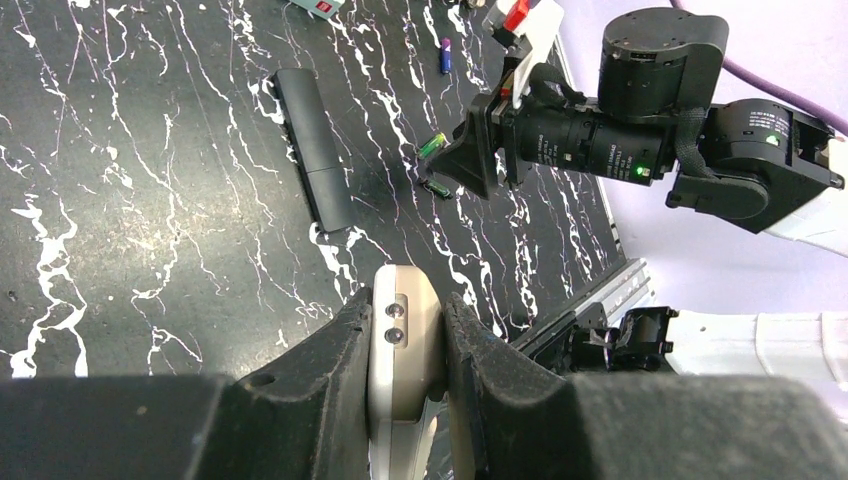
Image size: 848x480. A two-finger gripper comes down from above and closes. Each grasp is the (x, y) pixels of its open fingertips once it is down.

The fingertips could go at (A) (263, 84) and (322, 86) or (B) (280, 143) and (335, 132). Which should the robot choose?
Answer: B

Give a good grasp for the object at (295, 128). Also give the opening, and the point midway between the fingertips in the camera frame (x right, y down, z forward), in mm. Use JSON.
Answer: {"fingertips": [[284, 156], [341, 149]], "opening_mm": 59, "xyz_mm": [-94, -84, 397]}

